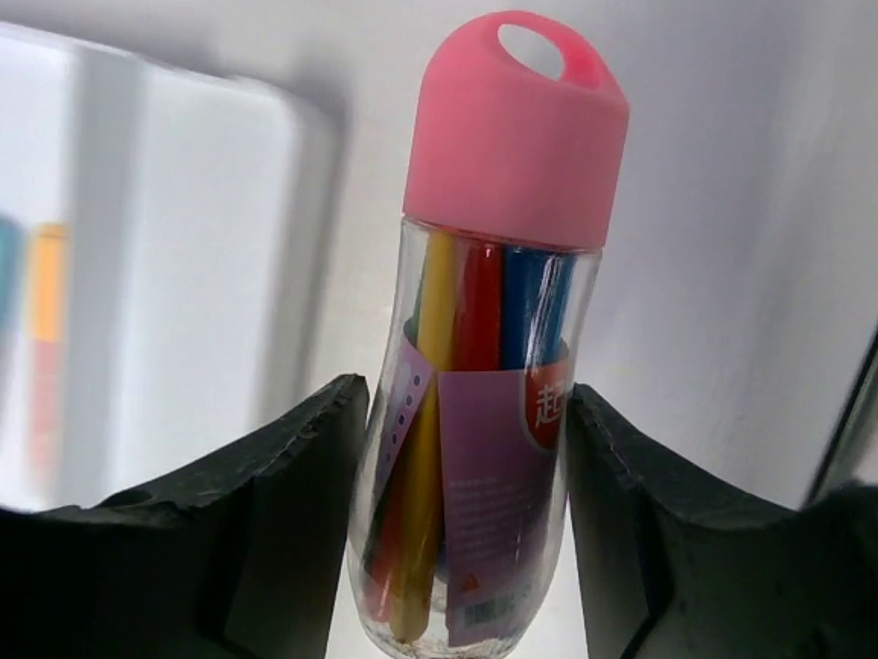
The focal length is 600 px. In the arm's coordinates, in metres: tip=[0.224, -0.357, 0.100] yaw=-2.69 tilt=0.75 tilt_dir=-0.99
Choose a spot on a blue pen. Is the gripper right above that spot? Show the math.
Blue pen: at (536, 276)
Going straight down, the gripper lands at: (462, 395)
Offset right in the image ≈ 0.020 m
Offset up in the image ≈ 0.032 m
Image right, in the arm's axes = (cos(yaw), sin(yaw)) = (cos(-2.69), sin(-2.69)) = (-0.900, -0.436)
Image up, in the arm's axes = (-sin(yaw), cos(yaw)) = (0.436, -0.900)
Move = offset right * image right + offset up * image up = 0.020 * (-0.900, -0.436) + 0.032 * (0.436, -0.900) = (-0.004, -0.038) m
New position = tip + move = (0.224, -0.357) + (-0.004, -0.038) = (0.220, -0.395) m
Length of the move = sqrt((-0.004)^2 + (-0.038)^2) = 0.038 m
Lined up (within 0.02 m)? 0.038 >= 0.02, so no
